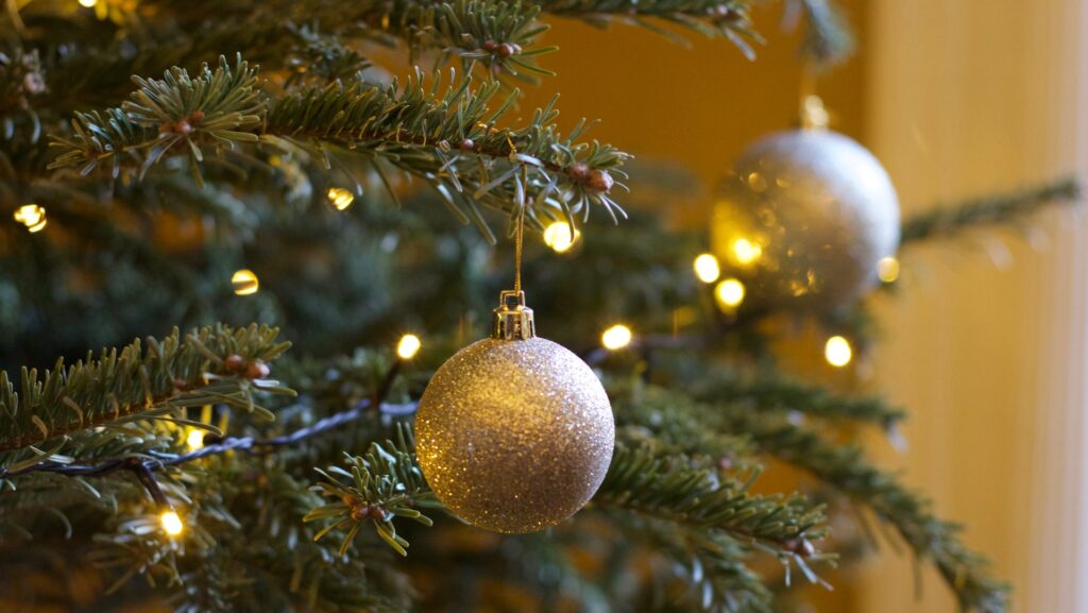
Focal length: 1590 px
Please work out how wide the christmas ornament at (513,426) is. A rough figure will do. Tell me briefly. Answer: Approximately 2in.
